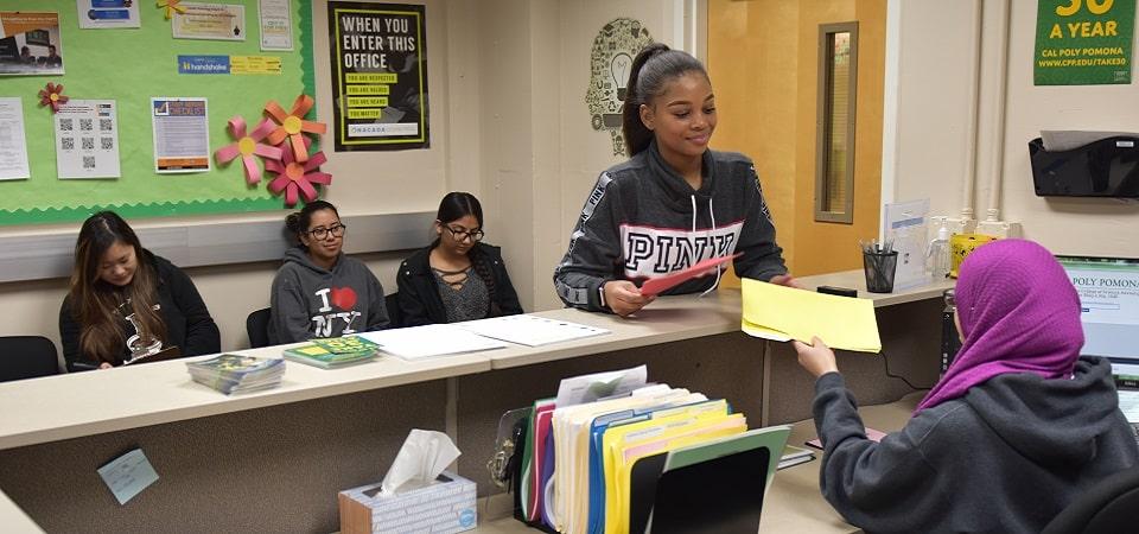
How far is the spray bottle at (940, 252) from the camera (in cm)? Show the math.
Edges: (940, 226), (938, 280)
Real span ~ 14.5 cm
Span in the image = sqrt((940 - 938)**2 + (280 - 226)**2) = 54 px
Focal length ~ 1110 px
Distance from the camera = focal length * real span / span in the image = 1110 * 14.5 / 54 = 298.1 cm
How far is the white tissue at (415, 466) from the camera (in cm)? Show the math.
Edges: (425, 429), (385, 496)
Real span ~ 14.0 cm
Span in the image = sqrt((425 - 385)**2 + (496 - 429)**2) = 78 px
Distance from the camera = focal length * real span / span in the image = 1110 * 14.0 / 78 = 199.2 cm
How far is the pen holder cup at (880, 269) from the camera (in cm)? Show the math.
Edges: (880, 251), (880, 293)
Real span ~ 10.0 cm
Span in the image = 293 - 251 = 42 px
Distance from the camera = focal length * real span / span in the image = 1110 * 10.0 / 42 = 264.3 cm
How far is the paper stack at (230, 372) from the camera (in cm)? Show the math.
Edges: (188, 372), (284, 372)
Real span ~ 16.0 cm
Span in the image = 284 - 188 = 96 px
Distance from the camera = focal length * real span / span in the image = 1110 * 16.0 / 96 = 185.0 cm
